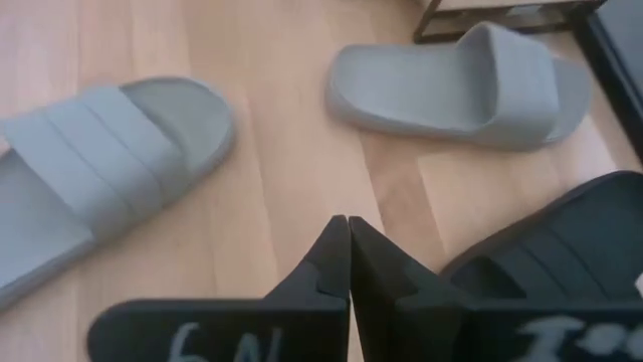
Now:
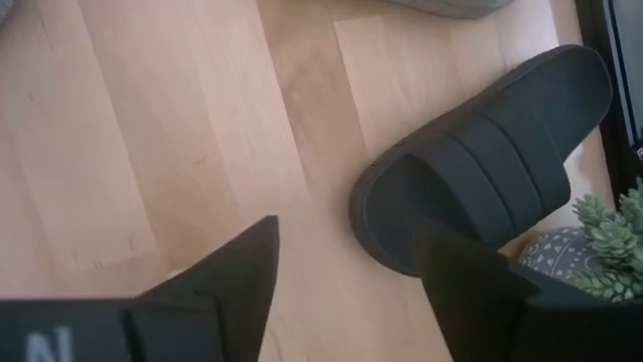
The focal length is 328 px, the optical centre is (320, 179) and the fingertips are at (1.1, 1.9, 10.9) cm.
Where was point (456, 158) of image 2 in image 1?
[524, 261]
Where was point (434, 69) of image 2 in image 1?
[499, 190]
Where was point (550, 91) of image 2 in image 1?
[609, 208]
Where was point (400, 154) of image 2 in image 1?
[473, 255]
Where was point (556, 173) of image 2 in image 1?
[625, 285]
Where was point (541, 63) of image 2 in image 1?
[595, 185]
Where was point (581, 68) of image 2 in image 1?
[638, 190]
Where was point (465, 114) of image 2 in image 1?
[529, 225]
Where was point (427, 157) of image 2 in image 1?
[497, 258]
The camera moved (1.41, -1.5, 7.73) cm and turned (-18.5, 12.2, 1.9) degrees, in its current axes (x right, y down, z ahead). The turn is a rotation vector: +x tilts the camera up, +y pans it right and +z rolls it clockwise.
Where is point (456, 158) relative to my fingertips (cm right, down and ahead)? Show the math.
Match in image 1: (524, 261)
Lens distortion: small, but the shift is too small to rely on once the turn is undone
Depth ≈ 19.5 cm
Right of the camera = (x - centre x) * depth / focal length = (456 - 320) * 19.5 / 328 = 8.1 cm
Down from the camera = (y - centre y) * depth / focal length = (158 - 179) * 19.5 / 328 = -1.2 cm
From the fingertips = (right, down, depth) - fingertips = (8.1, -1.2, 19.5) - (1.1, 1.9, 10.9) = (7.0, -3.1, 8.6) cm
Between the fingers? no
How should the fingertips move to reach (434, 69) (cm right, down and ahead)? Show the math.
Match in image 1: (499, 190)
Lens distortion: small, but the shift is too small to rely on once the turn is undone
Depth ≈ 24.6 cm
Right of the camera = (x - centre x) * depth / focal length = (434 - 320) * 24.6 / 328 = 8.6 cm
Down from the camera = (y - centre y) * depth / focal length = (69 - 179) * 24.6 / 328 = -8.2 cm
From the fingertips = (right, down, depth) - fingertips = (8.6, -8.2, 24.6) - (1.1, 1.9, 10.9) = (7.5, -10.1, 13.7) cm
Between the fingers? no
